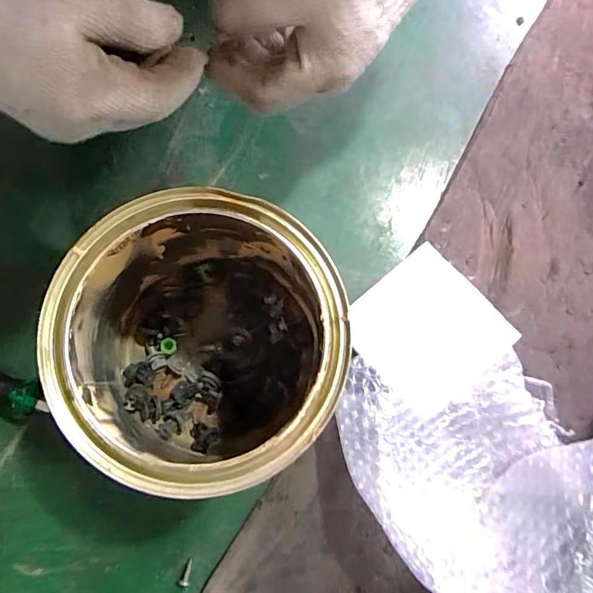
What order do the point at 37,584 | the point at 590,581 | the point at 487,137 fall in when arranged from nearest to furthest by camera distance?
the point at 590,581, the point at 37,584, the point at 487,137

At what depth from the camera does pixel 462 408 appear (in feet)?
1.190

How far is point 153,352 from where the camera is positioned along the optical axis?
1.220ft

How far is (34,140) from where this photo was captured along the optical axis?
15.84 inches

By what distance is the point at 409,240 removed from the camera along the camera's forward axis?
0.423 m

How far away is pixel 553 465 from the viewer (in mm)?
329

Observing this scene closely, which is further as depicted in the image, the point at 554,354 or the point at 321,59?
the point at 554,354

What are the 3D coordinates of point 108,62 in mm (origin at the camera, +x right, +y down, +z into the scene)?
(-95, -119, 230)

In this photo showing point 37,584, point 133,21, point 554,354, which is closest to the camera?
point 133,21

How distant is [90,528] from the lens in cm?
35.2

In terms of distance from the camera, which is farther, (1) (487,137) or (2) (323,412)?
(1) (487,137)

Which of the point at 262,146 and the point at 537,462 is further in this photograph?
the point at 262,146

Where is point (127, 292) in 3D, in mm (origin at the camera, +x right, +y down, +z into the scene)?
(-133, -3, 360)

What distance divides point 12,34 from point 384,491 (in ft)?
1.068

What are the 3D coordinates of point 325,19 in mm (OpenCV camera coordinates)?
(15, -151, 253)

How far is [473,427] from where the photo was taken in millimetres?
365

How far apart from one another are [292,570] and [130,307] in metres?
0.237

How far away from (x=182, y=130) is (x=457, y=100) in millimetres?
265

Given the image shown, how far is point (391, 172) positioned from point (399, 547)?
309mm

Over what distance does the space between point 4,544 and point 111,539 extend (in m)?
0.079

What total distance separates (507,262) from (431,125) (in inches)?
5.83

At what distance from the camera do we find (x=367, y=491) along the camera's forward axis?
0.323 m

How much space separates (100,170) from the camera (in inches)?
16.02
